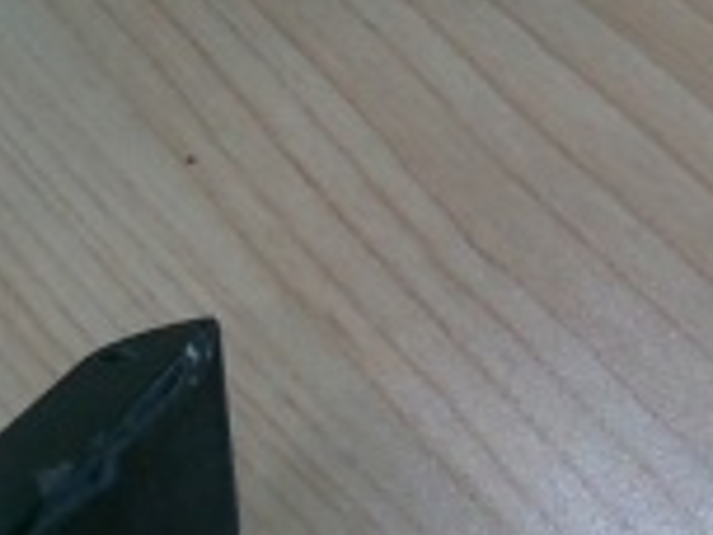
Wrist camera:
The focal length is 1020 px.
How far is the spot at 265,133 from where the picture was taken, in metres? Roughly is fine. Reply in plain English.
The estimated depth of the spot at 265,133 from the camera is 0.13 m.
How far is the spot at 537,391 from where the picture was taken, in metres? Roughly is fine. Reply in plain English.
The estimated depth of the spot at 537,391 from the camera is 0.11 m.
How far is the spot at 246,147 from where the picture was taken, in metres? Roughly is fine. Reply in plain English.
The estimated depth of the spot at 246,147 from the camera is 0.13 m.
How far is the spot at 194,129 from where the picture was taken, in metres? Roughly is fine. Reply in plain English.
The estimated depth of the spot at 194,129 from the camera is 0.13 m.
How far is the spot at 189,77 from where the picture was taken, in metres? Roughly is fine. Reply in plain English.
The estimated depth of the spot at 189,77 from the camera is 0.14 m.
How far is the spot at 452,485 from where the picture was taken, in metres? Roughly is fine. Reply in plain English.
The estimated depth of the spot at 452,485 from the camera is 0.10 m.
